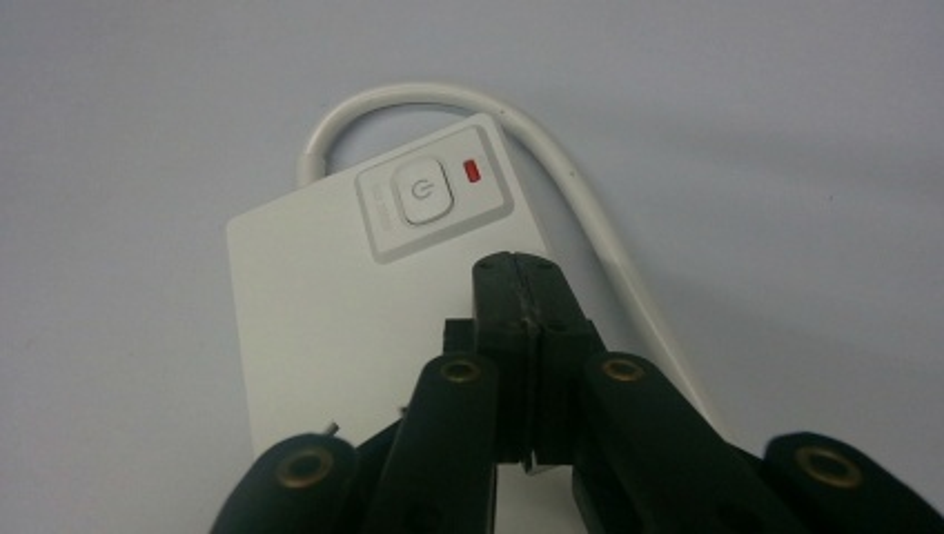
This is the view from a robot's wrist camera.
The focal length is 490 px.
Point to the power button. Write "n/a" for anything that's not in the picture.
(415, 194)
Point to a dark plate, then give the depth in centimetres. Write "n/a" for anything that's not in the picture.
n/a
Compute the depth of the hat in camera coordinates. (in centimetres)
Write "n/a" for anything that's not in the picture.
n/a
